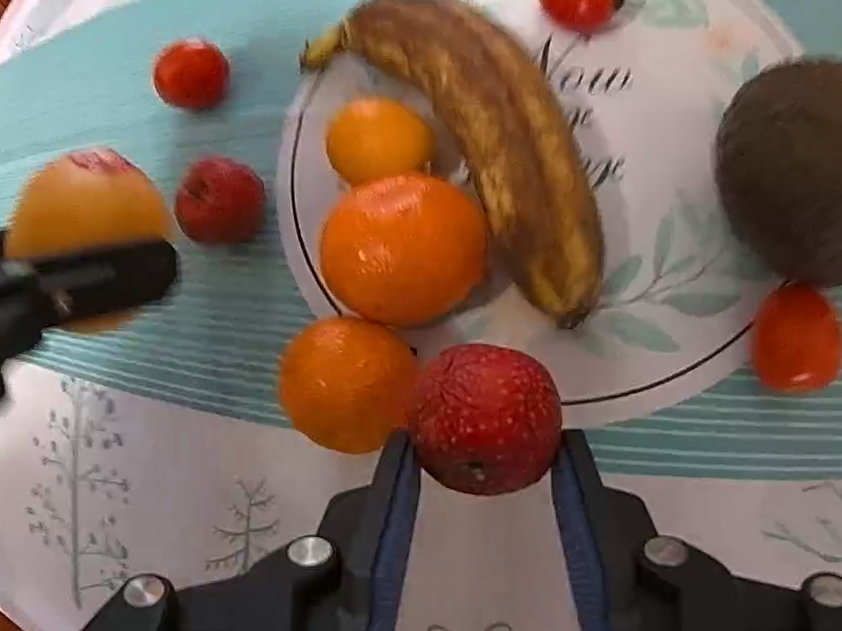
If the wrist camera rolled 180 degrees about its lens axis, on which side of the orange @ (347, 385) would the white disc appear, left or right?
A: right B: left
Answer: B: left
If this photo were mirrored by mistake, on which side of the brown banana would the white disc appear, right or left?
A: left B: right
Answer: A: left
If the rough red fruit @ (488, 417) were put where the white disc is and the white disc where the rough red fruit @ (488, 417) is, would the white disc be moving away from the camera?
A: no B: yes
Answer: A: no
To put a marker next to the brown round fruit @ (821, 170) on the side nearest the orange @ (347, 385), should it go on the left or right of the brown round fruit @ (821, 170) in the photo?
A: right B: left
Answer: B: left
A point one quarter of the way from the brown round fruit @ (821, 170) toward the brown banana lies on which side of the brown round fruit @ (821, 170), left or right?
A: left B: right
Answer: A: left
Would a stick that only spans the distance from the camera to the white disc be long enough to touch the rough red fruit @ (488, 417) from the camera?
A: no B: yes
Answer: B: yes
